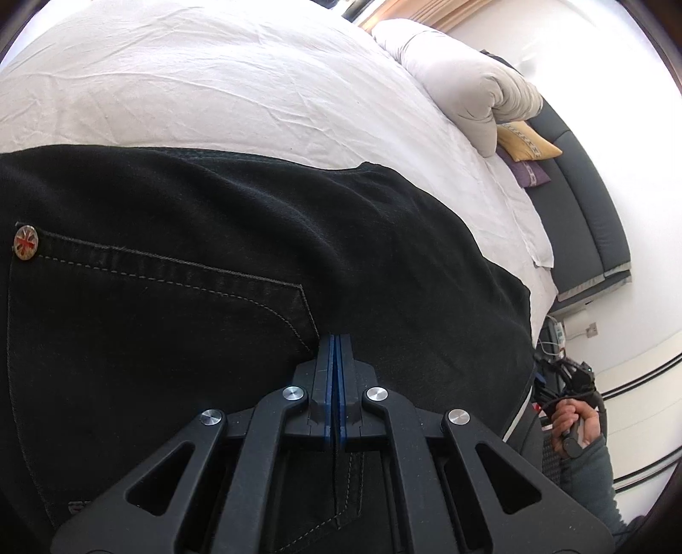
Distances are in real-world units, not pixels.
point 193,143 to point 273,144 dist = 6.2 cm
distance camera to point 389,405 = 7.2 cm
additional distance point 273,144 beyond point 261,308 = 6.0 cm
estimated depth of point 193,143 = 12.9 cm
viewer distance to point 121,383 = 7.1 cm
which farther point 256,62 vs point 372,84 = point 372,84
